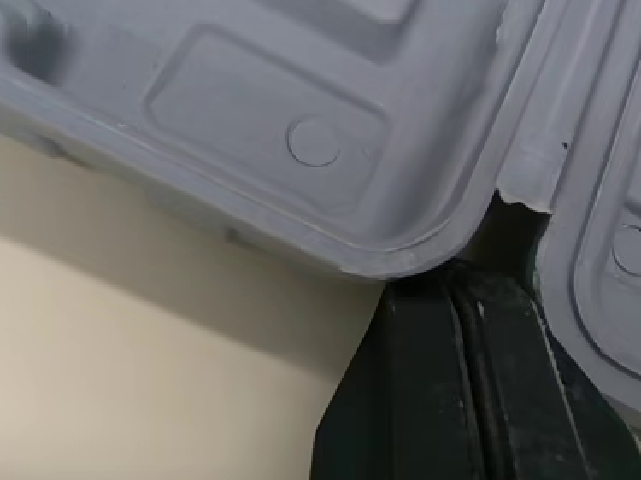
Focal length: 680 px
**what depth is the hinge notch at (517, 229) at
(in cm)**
8.6 centimeters

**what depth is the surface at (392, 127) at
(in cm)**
9.6 centimeters

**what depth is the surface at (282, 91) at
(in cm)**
9.5 centimeters

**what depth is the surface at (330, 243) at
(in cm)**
7.6 centimeters

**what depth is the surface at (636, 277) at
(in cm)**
8.9 centimeters

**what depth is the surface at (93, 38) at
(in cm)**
9.3 centimeters

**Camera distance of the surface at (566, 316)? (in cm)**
7.9 centimeters

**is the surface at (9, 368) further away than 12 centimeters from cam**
no

